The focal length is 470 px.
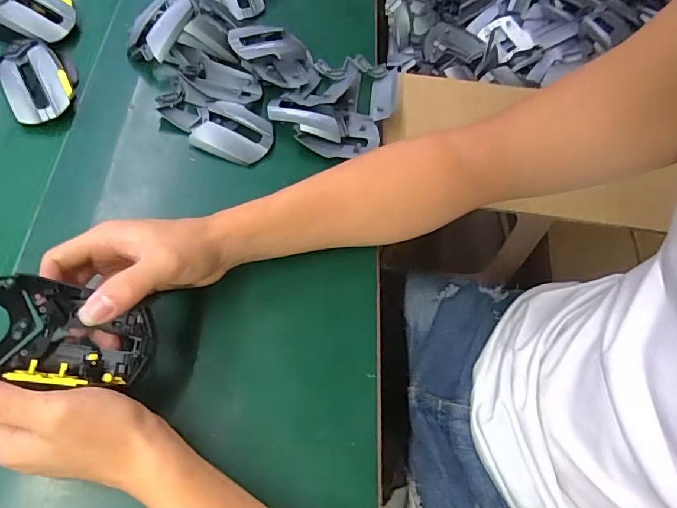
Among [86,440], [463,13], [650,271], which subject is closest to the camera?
[86,440]

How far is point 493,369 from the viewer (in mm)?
469

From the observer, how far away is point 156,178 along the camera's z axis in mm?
417

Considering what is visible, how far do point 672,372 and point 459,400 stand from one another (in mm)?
186

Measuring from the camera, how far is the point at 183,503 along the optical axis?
25.1 centimetres

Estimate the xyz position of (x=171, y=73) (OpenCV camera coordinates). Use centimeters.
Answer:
(-18.0, -19.3, 48.3)

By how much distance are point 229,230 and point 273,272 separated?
2.42 inches

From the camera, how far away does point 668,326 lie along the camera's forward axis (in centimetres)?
34.0

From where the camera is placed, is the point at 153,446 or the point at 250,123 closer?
the point at 153,446

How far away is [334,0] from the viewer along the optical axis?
60.7 centimetres

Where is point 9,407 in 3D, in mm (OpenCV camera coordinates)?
(-171, 80, 223)

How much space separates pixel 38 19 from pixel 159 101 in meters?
0.175

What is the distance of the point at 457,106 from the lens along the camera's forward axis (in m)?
0.563

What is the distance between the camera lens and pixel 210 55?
1.573 feet

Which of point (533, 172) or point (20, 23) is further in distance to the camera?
point (20, 23)

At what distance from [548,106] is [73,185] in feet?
1.250

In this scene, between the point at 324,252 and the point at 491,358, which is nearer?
the point at 324,252

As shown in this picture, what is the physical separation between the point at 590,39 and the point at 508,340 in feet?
1.553

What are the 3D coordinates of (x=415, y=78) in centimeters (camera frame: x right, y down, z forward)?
(8.4, -20.3, 56.7)

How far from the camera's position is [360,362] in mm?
381

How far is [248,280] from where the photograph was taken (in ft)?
1.211

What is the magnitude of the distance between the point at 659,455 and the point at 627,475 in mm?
36

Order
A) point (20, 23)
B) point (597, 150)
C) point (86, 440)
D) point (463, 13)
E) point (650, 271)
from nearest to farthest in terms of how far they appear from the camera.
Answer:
point (86, 440) < point (597, 150) < point (650, 271) < point (20, 23) < point (463, 13)
